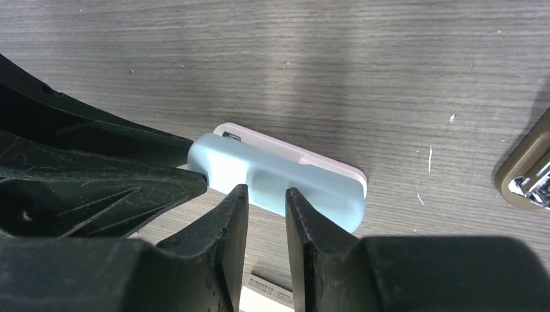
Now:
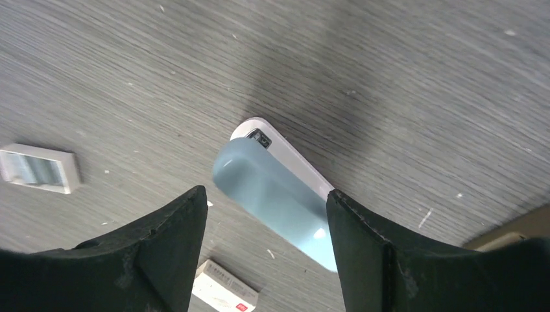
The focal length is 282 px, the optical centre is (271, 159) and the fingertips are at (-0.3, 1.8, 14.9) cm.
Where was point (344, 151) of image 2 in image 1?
[309, 121]
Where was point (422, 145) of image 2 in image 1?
[379, 83]
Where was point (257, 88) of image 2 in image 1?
[217, 98]
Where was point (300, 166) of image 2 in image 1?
[277, 147]
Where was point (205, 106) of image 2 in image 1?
[188, 132]
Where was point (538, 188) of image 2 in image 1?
[543, 68]
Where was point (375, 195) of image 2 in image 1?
[362, 153]
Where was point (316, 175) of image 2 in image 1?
[297, 151]
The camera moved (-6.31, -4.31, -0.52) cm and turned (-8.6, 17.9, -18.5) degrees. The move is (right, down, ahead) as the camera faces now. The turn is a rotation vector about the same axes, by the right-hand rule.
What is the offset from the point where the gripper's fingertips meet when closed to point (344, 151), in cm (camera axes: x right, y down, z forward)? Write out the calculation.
Match in image 1: (309, 121)
Lens distortion: small
Without the rotation = (309, 121) rotated by (8.6, -17.9, 18.5) degrees = (239, 77)
Parallax in x = 239 − 344 = -105 px
Pixels from centre = 239 − 271 = -32 px
Depth = (focal length × move right − pixels from centre × move ahead) / parallax = (282 × (-6.31) − (-32) × (-0.52)) / (-105) = (-1779.42 − 16.64) / (-105) = -1796.06 / (-105) = 17.1 cm
Right of the camera = (x − centre x) × depth / focal length = (344 − 271) × 17.1 / 282 = 4.4 cm
Down from the camera = (y − centre y) × depth / focal length = (151 − 159) × 17.1 / 282 = -0.5 cm
Offset = (right, down, depth) − fingertips = (4.4, -0.5, 17.1) − (-0.3, 1.8, 14.9) = (4.7, -2.3, 2.2) cm
If I closed now, would that point be between the fingertips? no
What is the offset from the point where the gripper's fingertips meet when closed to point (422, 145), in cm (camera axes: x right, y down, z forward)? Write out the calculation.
Match in image 1: (379, 83)
Lens distortion: small
Without the rotation = (379, 83) rotated by (8.6, -17.9, 18.5) degrees = (314, 68)
Parallax in x = 314 − 422 = -108 px
Pixels from centre = 314 − 271 = 43 px
Depth = (focal length × move right − pixels from centre × move ahead) / parallax = (282 × (-6.31) − 43 × (-0.52)) / (-108) = (-1779.42 − (-22.36)) / (-108) = -1757.06 / (-108) = 16.3 cm
Right of the camera = (x − centre x) × depth / focal length = (422 − 271) × 16.3 / 282 = 8.7 cm
Down from the camera = (y − centre y) × depth / focal length = (145 − 159) × 16.3 / 282 = -0.8 cm
Offset = (right, down, depth) − fingertips = (8.7, -0.8, 16.3) − (-0.3, 1.8, 14.9) = (9.0, -2.6, 1.4) cm
If I closed now, would that point be between the fingertips? no
